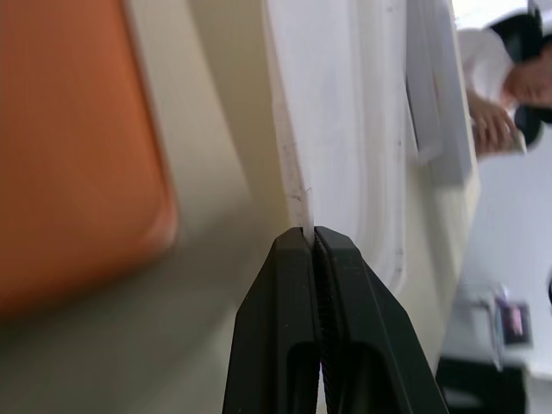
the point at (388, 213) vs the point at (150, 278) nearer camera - the point at (150, 278)
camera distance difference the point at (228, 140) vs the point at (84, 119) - 3.8 cm
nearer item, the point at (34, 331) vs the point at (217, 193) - the point at (34, 331)
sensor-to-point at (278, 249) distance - 7.7 cm
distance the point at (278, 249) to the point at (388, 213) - 11.5 cm
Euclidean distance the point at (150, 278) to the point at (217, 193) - 3.2 cm
